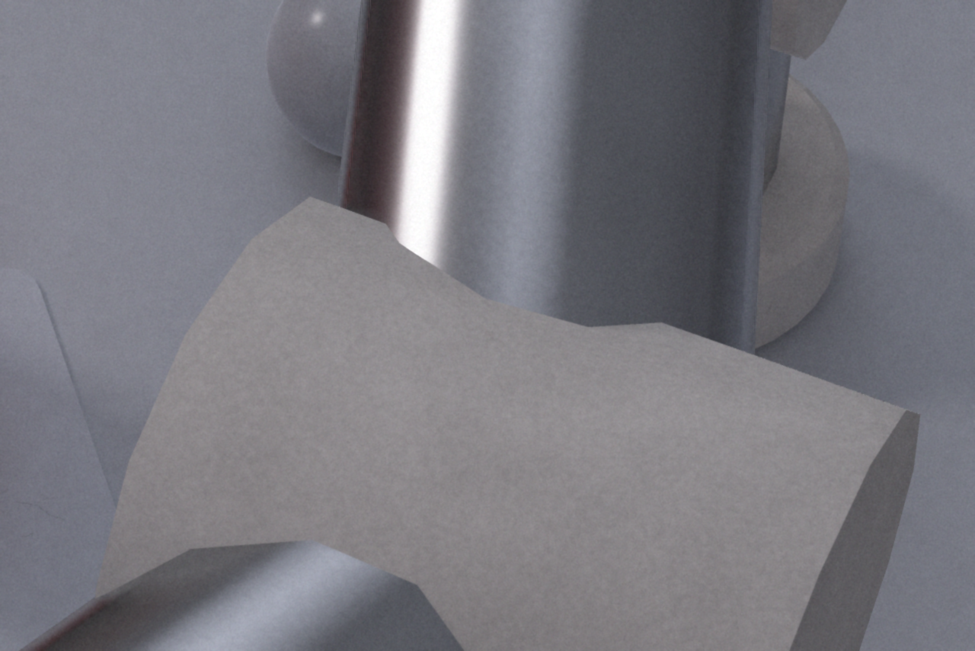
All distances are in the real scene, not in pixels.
the spot at column 626, row 568 to the spot at column 59, row 118 straight line:
0.513 meters
range offset the spot at column 59, row 118 behind the spot at column 354, row 445:
0.477 meters
the spot at column 345, row 95/the spot at column 626, row 568 farther from lens:
the spot at column 345, row 95
depth reading for the spot at column 603, row 356:
0.318 meters
